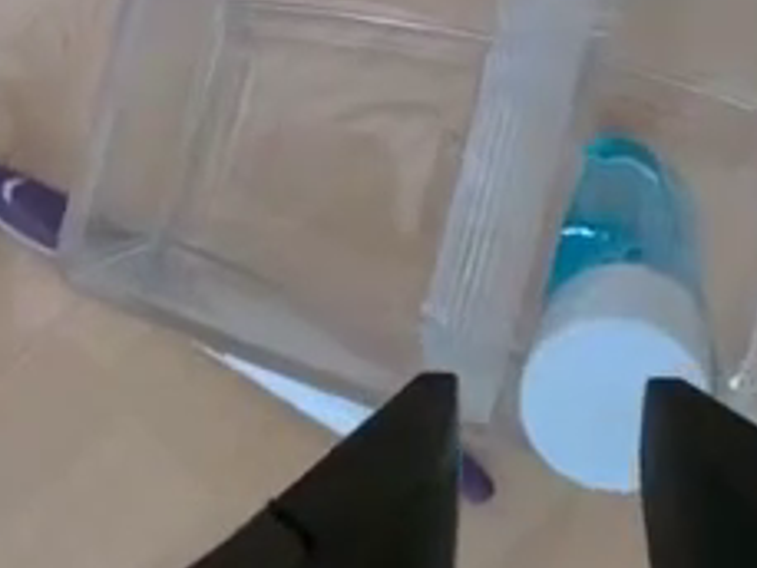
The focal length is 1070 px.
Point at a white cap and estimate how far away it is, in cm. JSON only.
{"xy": [623, 325], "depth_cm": 11.7}
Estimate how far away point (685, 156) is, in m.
0.22
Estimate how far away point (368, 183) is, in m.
0.21
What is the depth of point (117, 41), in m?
0.20
